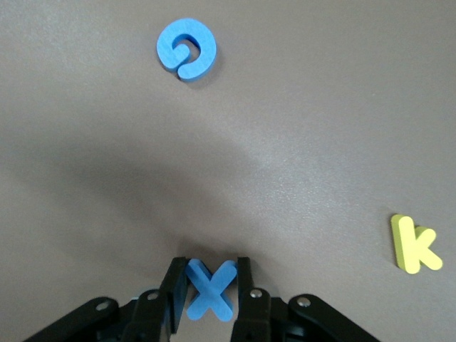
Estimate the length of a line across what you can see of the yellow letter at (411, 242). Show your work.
Physical span ≈ 2.2 cm
Opposite edges: (395, 245), (434, 239)
Span in the image = √((434 - 395)² + (245 - 239)²) = 39 px
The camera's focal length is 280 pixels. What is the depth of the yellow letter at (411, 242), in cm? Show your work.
Depth = focal length × physical span / span in the image = 280 × 2.2 / 39 = 15.8 cm
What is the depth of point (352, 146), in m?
0.160
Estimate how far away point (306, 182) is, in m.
0.159
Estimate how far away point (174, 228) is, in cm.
15.6
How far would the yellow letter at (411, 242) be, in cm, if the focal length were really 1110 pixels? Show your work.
Depth = focal length × physical span / span in the image = 1110 × 2.2 / 39 = 62.6 cm
